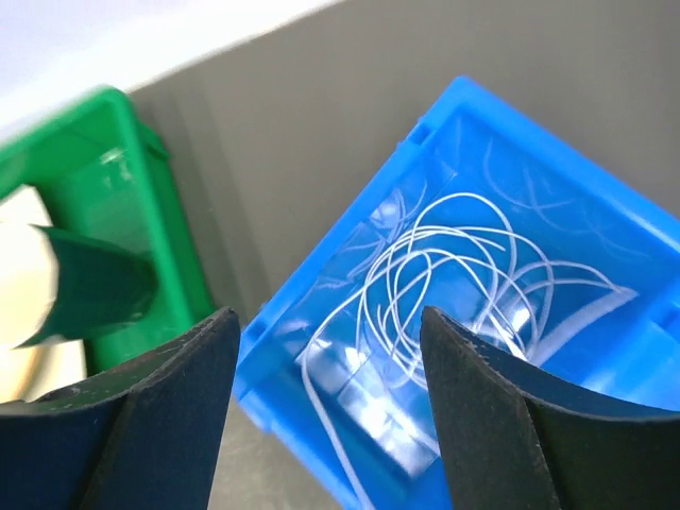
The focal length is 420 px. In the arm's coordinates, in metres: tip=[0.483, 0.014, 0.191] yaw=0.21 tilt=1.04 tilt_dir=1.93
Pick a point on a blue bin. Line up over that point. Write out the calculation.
Blue bin: pixel (473, 149)
Where the gripper would land: (389, 317)
Error right in the image: about 0.060 m
Error up in the image: about 0.101 m
Image right, in the arm's axes = (cos(yaw), sin(yaw)) = (cos(0.21), sin(0.21)) = (0.978, 0.208)
Image up, in the arm's axes = (-sin(yaw), cos(yaw)) = (-0.208, 0.978)
Move = error right * image right + error up * image up = 0.060 * (0.978, 0.208) + 0.101 * (-0.208, 0.978) = (0.038, 0.111) m
New position = tip + move = (0.483, 0.014) + (0.038, 0.111) = (0.521, 0.125) m
Length of the move = sqrt(0.038^2 + 0.111^2) = 0.117 m
Lined up before moving (within 0.02 m)? 0.117 >= 0.02, so no
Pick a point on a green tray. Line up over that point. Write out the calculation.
Green tray: pixel (96, 164)
Where the gripper would land: (389, 317)
Error right in the image: about -0.278 m
Error up in the image: about 0.145 m
Image right, in the arm's axes = (cos(yaw), sin(yaw)) = (cos(0.21), sin(0.21)) = (0.978, 0.208)
Image up, in the arm's axes = (-sin(yaw), cos(yaw)) = (-0.208, 0.978)
Move = error right * image right + error up * image up = -0.278 * (0.978, 0.208) + 0.145 * (-0.208, 0.978) = (-0.302, 0.084) m
New position = tip + move = (0.483, 0.014) + (-0.302, 0.084) = (0.181, 0.098) m
Length of the move = sqrt((-0.302)^2 + 0.084^2) = 0.313 m
Lined up before moving (within 0.02 m)? 0.313 >= 0.02, so no
